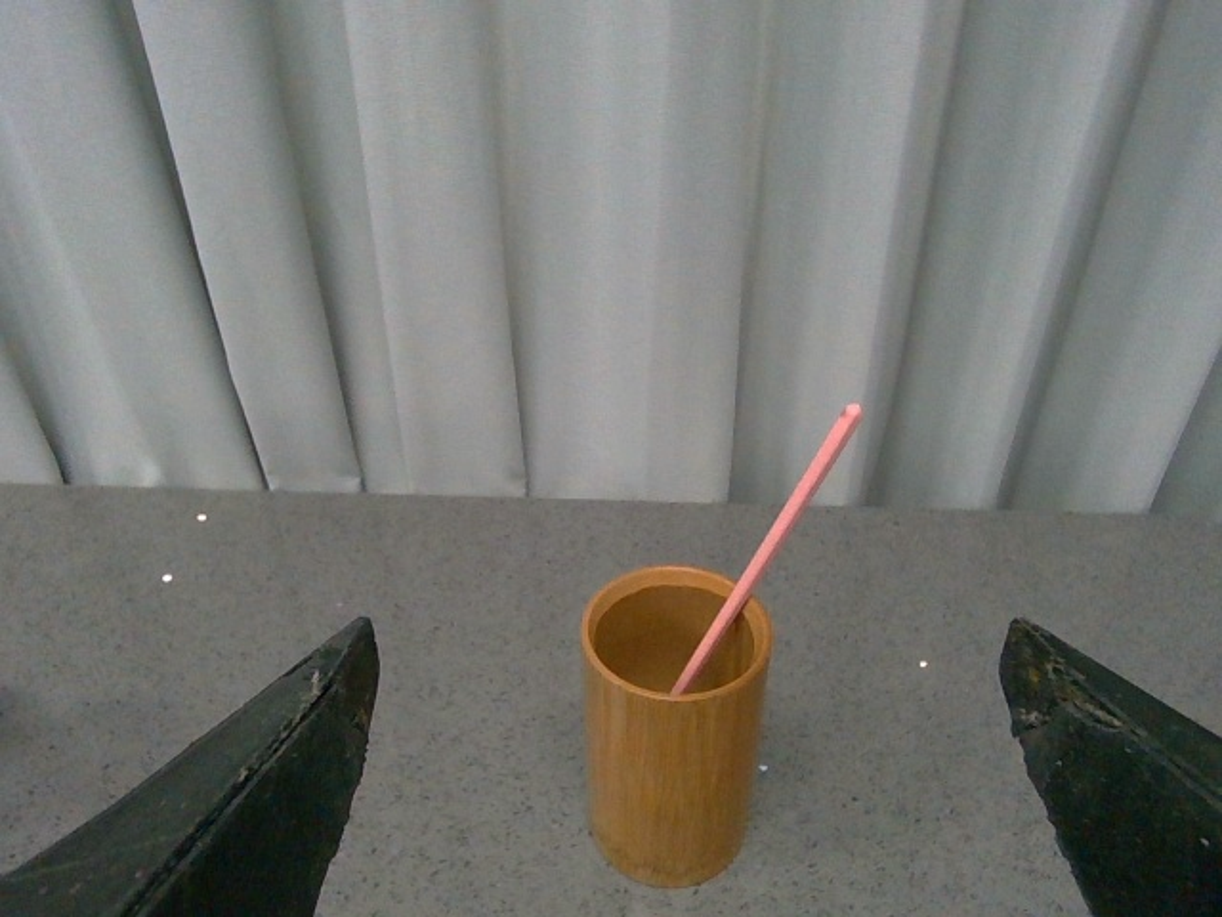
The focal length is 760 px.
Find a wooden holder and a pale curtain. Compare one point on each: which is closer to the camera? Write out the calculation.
Wooden holder: at (678, 734), depth ≈ 29.3 cm
Pale curtain: at (575, 230), depth ≈ 53.0 cm
Depths: 29.3 < 53.0
Closer: wooden holder
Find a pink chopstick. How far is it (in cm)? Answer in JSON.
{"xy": [764, 551], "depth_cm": 32.1}
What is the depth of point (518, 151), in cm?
51.1
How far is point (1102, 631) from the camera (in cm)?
49.7
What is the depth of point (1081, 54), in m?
0.47
